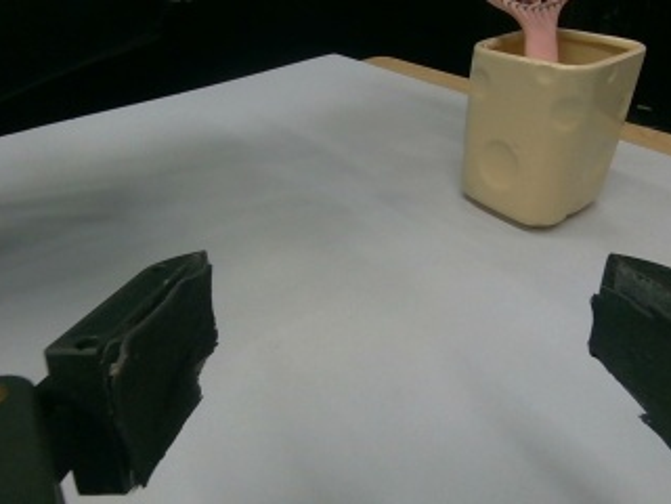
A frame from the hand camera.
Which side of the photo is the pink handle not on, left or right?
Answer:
left
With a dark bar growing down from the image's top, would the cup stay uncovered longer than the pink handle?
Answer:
yes
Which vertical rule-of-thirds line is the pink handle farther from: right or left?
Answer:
left
